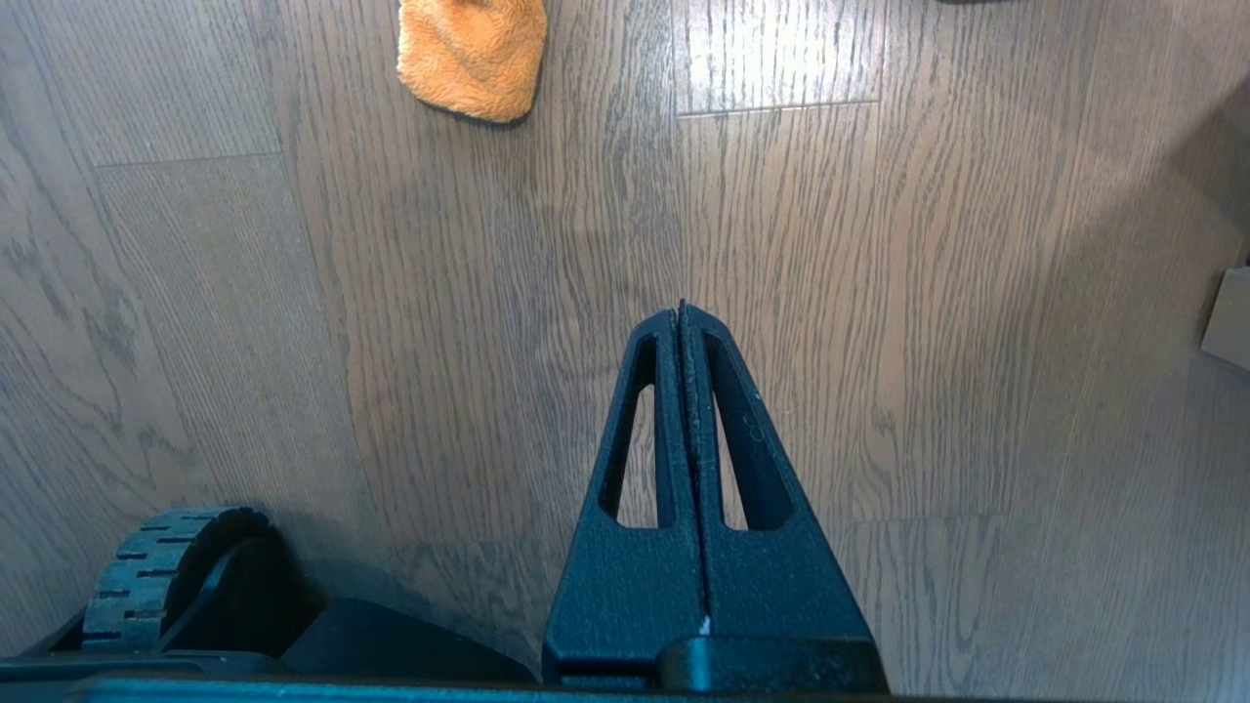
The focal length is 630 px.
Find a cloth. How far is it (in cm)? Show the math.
Pixel: (474, 54)
Edge pixels: (396, 62), (541, 62)
Apparent span = 541 - 396 = 145 px
Physical span ≈ 8.8 cm
Depth = focal length × physical span / apparent span = 630 × 8.8 / 145 = 38.2 cm
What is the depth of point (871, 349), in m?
0.44
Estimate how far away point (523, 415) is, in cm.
46.4
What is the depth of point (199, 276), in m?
0.43
